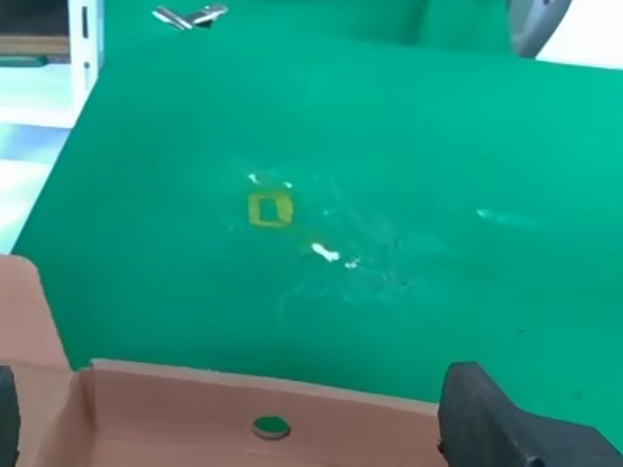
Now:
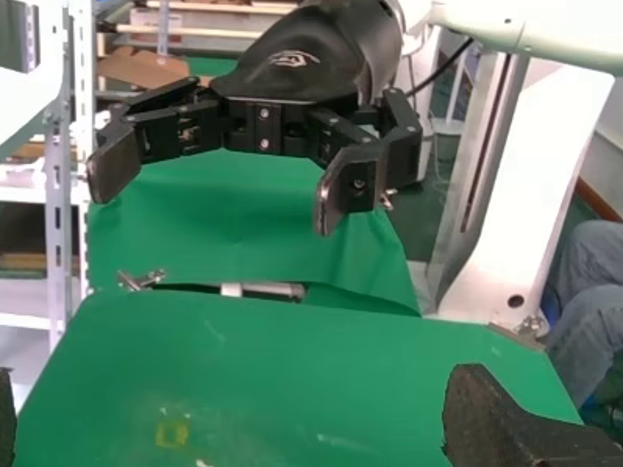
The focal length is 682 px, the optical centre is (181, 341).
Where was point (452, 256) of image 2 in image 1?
[527, 36]
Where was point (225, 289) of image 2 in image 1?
hidden
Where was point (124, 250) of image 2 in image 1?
[145, 14]
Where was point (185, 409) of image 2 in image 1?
[283, 177]
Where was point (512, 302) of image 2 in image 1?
hidden
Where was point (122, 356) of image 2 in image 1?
[183, 109]
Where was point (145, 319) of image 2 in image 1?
[207, 63]
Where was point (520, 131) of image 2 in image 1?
out of view
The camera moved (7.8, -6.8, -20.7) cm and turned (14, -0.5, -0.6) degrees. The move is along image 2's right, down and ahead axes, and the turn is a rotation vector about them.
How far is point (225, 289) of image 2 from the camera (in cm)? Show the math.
In image 1: hidden, so can't triangulate
Depth by eye ≈ 152.1 cm
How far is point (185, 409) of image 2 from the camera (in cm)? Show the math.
In image 1: (283, 177)
Lens distortion: small
Corrected for the turn = (283, 177) rotated by (-14, 0.5, 0.6) degrees = (287, 348)
Disparity in x = 287 − 185 = 102 px
Pixels from centre = 287 − 181 = 106 px
Depth = (focal length × move right − pixels from centre × move ahead) / disparity = (682 × 7.8 − 106 × (-20.7)) / 102 = (5319.6 − (-2194.2)) / 102 = 7513.8 / 102 = 73.7 cm
